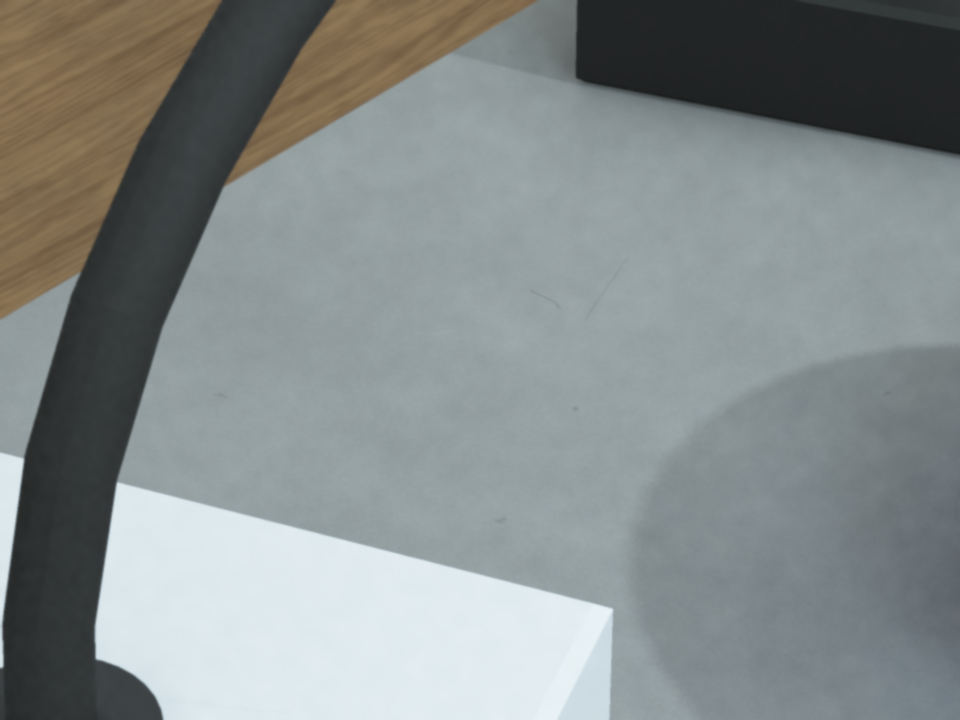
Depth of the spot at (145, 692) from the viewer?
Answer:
About 12.5 in.
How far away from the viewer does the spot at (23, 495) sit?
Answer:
Depth: 11.6 in.
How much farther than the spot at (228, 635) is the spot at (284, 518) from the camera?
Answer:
The spot at (284, 518) is 8.1 in farther back.
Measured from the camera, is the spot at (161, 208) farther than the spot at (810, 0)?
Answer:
no
